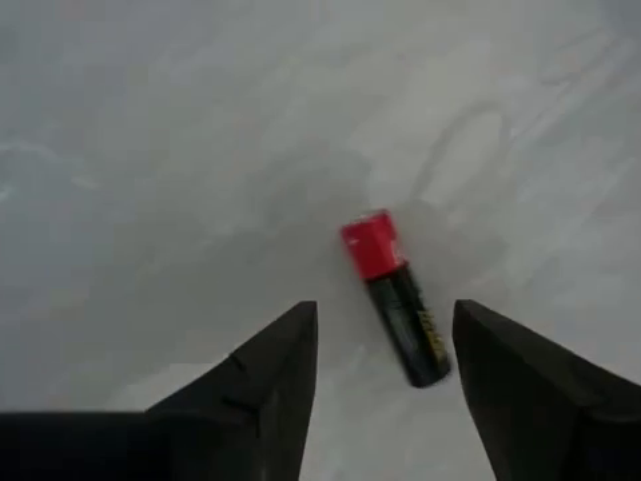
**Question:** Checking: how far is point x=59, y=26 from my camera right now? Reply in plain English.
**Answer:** From the viewpoint of this photo, point x=59, y=26 is 12.3 centimetres away.

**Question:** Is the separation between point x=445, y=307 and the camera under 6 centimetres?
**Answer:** No.

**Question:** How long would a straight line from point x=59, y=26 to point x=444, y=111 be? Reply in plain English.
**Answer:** The straight-line distance between point x=59, y=26 and point x=444, y=111 is 11.2 centimetres.

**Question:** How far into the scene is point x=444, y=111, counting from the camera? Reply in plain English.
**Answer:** Point x=444, y=111 lies at roughly 13.2 centimetres from the camera.

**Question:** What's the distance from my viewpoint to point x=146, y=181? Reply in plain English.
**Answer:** The depth of point x=146, y=181 is 12.8 centimetres.

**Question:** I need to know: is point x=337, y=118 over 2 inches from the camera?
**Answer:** Yes.

